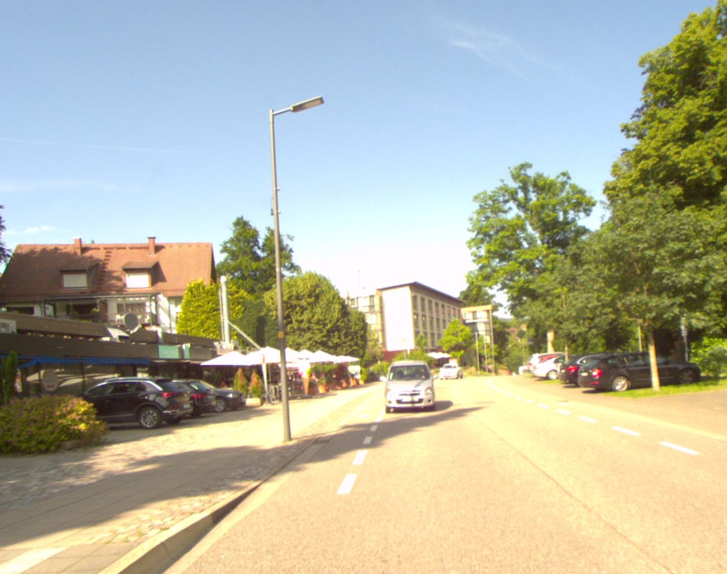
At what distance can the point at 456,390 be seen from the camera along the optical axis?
26747 millimetres

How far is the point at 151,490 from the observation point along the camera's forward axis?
23.9 feet

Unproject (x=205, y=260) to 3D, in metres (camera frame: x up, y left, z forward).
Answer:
(2.37, 15.97, 56.35)

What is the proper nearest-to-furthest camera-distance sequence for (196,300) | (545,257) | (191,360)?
(191,360)
(545,257)
(196,300)

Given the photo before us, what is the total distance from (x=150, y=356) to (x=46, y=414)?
13.9 meters

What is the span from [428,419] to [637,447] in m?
6.83

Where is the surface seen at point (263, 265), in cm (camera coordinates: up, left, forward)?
(248, 1325, 7317)

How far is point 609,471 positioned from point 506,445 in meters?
2.65

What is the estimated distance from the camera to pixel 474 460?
27.2 ft

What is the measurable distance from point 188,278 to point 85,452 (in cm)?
4388

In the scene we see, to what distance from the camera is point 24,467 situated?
9.92 m

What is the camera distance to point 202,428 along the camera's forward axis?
52.0 ft

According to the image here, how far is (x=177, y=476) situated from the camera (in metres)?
8.36

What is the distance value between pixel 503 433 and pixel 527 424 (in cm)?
149

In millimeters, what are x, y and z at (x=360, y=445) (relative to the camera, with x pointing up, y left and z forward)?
(-3340, 47, 10593)

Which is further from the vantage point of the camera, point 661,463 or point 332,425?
point 332,425

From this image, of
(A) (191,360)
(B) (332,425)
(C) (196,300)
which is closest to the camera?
(B) (332,425)

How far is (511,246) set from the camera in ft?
141

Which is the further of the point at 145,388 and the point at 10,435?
the point at 145,388

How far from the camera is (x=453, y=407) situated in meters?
17.7

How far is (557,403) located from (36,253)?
2134 inches

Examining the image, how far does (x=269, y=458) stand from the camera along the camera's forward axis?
31.5 feet

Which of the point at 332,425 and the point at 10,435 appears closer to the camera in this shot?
the point at 10,435
